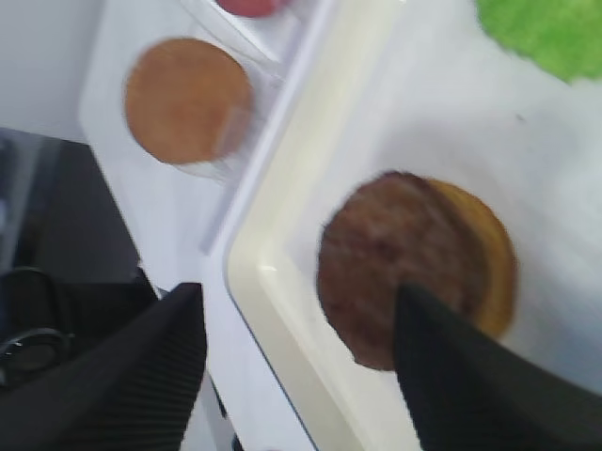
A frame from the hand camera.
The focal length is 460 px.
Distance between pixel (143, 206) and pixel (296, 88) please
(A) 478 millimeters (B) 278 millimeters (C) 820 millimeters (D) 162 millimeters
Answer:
B
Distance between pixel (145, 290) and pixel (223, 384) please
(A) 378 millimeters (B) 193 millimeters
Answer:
B
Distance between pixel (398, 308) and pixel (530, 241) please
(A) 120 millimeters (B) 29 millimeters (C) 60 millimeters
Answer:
A
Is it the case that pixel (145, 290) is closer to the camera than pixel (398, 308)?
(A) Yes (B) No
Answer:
B
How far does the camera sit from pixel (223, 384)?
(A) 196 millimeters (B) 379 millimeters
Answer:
B
